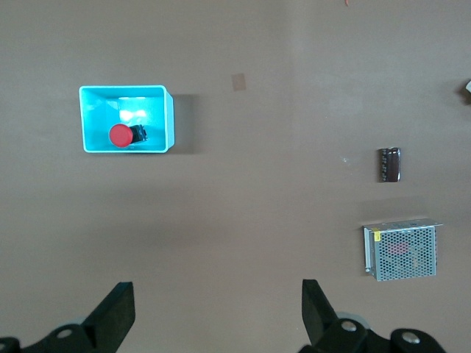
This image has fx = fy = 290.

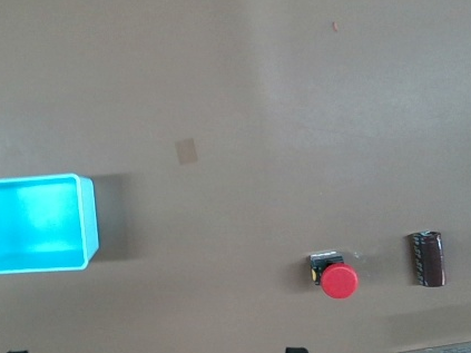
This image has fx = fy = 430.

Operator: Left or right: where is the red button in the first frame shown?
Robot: Left
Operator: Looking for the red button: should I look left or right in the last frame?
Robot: Right
